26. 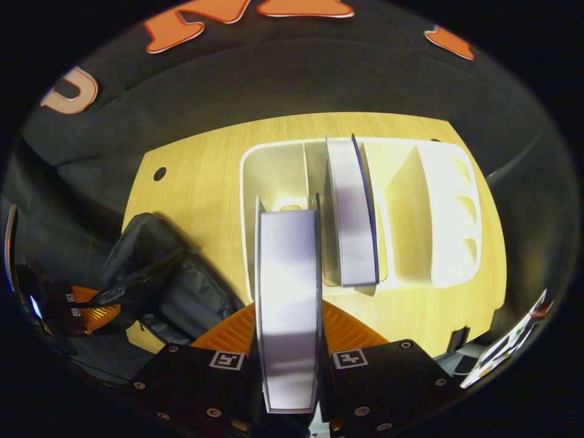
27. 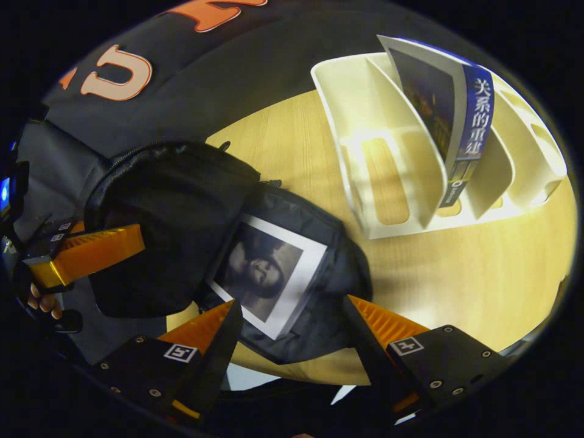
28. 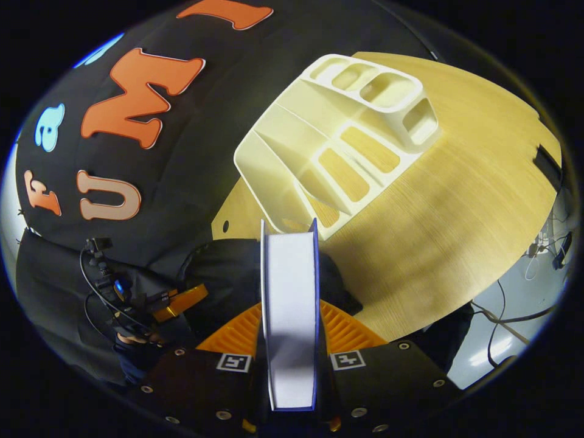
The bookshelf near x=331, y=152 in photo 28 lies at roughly 42 cm from the camera.
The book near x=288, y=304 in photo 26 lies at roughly 10 cm from the camera.
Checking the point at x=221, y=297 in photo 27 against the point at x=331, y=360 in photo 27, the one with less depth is the point at x=331, y=360 in photo 27.
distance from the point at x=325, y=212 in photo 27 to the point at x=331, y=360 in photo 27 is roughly 24 cm
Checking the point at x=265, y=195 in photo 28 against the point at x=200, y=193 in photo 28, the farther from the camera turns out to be the point at x=200, y=193 in photo 28.
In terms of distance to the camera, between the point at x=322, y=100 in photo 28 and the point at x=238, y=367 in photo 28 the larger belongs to the point at x=322, y=100 in photo 28.
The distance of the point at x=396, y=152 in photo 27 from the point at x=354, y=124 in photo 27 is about 9 cm.
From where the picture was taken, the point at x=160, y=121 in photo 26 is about 42 cm away.
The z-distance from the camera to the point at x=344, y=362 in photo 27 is 19 cm.
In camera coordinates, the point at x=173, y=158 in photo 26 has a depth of 53 cm.
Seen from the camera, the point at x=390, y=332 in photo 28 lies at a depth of 22 cm.
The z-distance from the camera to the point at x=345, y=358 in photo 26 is 6 cm.
